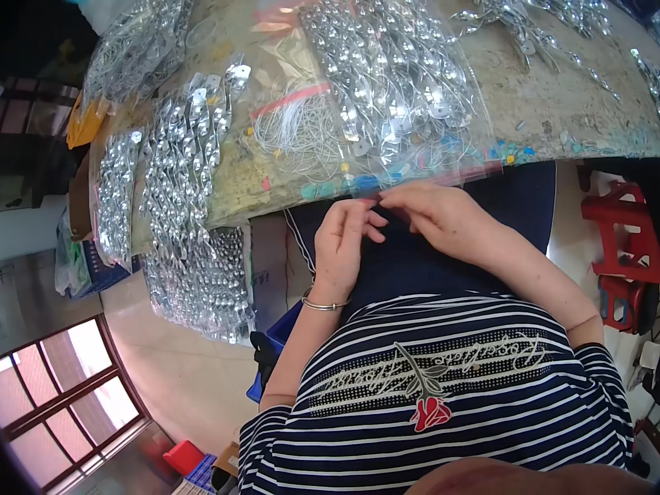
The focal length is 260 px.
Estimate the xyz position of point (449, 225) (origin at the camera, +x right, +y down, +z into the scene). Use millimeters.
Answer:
(111, -21, 219)

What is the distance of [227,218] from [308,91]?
0.728ft

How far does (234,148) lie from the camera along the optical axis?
0.35 m

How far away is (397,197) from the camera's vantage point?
26.5 cm

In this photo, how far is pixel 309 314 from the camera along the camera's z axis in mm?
313

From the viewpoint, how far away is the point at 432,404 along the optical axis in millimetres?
154

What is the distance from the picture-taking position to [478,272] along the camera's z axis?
26.8 cm

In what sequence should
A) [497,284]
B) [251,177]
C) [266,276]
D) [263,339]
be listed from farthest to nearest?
[266,276] > [263,339] > [251,177] > [497,284]

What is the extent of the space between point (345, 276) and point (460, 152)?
0.21m

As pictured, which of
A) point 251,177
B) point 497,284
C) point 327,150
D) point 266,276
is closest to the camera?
point 497,284

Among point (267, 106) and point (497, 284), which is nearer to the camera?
point (497, 284)

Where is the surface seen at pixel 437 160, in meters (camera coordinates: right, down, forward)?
(0.133, -0.109, 0.285)

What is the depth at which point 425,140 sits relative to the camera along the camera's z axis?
0.917 feet

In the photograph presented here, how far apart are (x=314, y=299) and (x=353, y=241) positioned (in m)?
0.09

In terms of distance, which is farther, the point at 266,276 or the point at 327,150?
the point at 266,276

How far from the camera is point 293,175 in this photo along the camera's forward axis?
0.33m

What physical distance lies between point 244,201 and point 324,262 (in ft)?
0.54

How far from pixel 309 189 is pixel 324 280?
122mm

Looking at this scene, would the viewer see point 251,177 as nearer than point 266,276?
Yes

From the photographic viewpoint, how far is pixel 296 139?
12.78 inches

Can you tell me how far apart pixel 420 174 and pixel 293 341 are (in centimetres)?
27.1

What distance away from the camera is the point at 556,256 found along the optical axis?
2.422ft

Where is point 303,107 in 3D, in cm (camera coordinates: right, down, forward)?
(-4.0, -19.3, 31.3)
